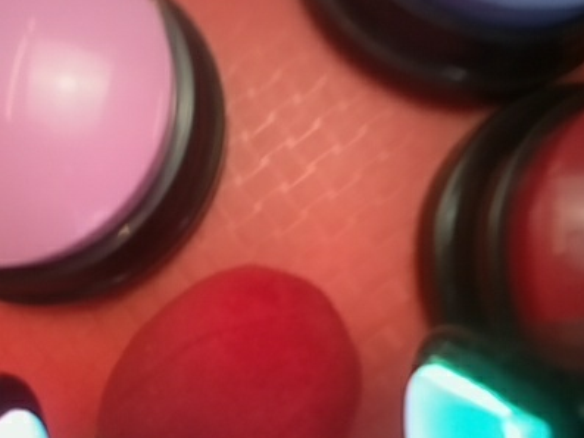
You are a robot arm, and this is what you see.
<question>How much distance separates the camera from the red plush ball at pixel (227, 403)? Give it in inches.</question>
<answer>3.0</answer>
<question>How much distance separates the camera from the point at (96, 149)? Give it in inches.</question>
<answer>3.5</answer>
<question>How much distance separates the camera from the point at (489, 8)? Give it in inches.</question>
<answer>4.0</answer>
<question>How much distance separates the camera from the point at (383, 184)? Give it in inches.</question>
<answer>4.9</answer>
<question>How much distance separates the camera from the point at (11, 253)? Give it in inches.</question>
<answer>3.3</answer>
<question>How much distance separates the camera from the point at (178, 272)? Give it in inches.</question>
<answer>4.5</answer>
